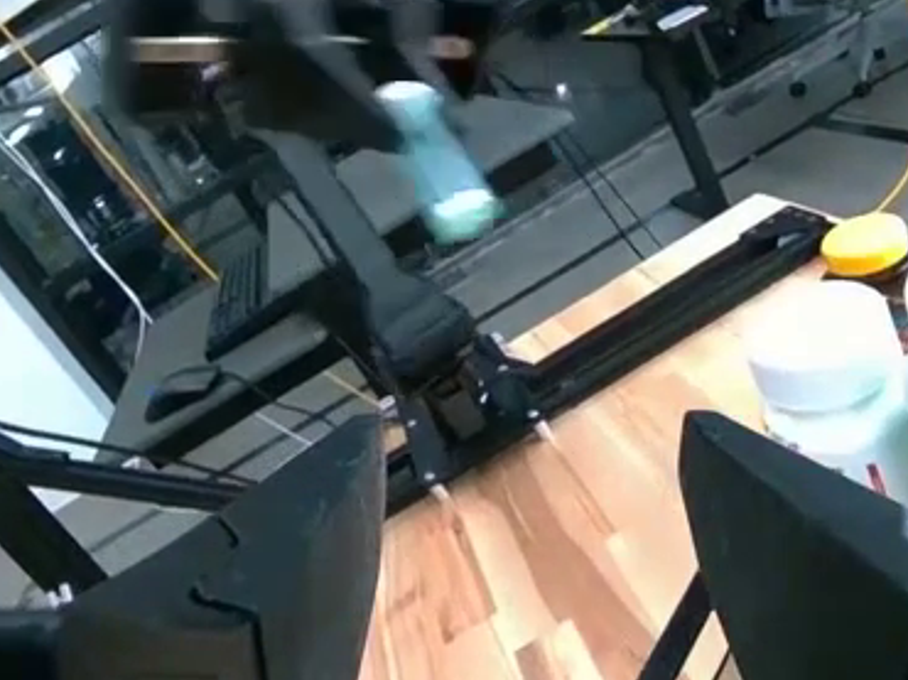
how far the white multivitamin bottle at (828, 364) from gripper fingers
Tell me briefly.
approx 150 millimetres
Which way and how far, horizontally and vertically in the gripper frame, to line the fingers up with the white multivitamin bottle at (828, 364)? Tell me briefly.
Move the gripper 92 millimetres right and 40 millimetres down.
